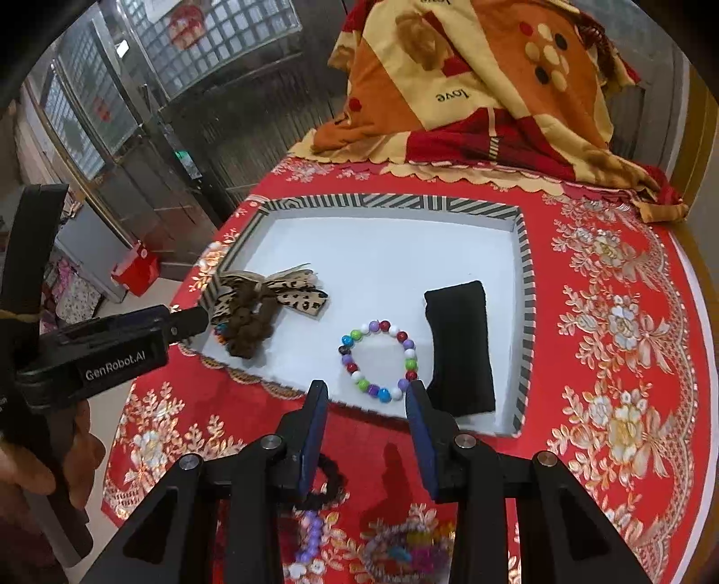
Query: Let me check the distance from pixel (199, 205) to pixel (395, 406). Answer in inches. Number only.
Result: 49.5
Query: How much further from the camera does pixel (199, 205) appear to be than pixel (290, 276), in inches? Number only.
Result: 29.4
Query: What is the distance between the camera and pixel (231, 396), in inches? Number only.
Result: 9.8
Query: What's the straight distance from pixel (461, 545) over to pixel (231, 396), in inches? Number only.
Result: 10.2
